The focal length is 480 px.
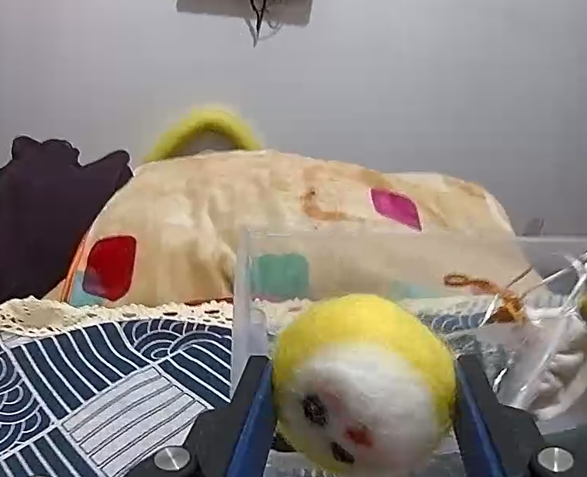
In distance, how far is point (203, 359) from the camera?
0.946 ft

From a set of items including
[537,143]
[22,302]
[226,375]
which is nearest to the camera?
[226,375]

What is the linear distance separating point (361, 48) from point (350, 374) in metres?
1.493

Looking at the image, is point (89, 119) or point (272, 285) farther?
point (89, 119)

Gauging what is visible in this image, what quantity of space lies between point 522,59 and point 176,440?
5.572ft

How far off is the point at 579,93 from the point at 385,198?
130.8 cm

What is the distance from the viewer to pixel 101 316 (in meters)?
0.333

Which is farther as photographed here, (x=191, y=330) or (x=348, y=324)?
(x=191, y=330)

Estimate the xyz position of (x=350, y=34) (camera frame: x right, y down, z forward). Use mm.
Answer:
(164, -648, 1412)

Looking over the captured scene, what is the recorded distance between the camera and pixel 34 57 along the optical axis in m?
1.324

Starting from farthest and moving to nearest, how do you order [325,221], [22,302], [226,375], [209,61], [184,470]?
[209,61] → [325,221] → [22,302] → [226,375] → [184,470]

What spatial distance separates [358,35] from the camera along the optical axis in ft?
4.650

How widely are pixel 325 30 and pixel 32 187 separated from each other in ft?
3.490

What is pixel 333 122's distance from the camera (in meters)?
1.536

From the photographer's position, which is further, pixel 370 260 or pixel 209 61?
pixel 209 61

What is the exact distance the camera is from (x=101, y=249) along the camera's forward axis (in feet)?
2.003

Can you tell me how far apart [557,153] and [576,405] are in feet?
5.893

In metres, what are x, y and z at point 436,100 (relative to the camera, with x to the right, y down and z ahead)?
(0.480, -0.477, 1.532)

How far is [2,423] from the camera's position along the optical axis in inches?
8.66

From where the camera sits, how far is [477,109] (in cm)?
155.5

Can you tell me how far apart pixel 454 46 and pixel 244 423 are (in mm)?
1617

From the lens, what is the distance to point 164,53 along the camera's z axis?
1.385 m

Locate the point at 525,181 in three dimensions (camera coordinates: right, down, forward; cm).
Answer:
(89.7, -23.1, 169.6)
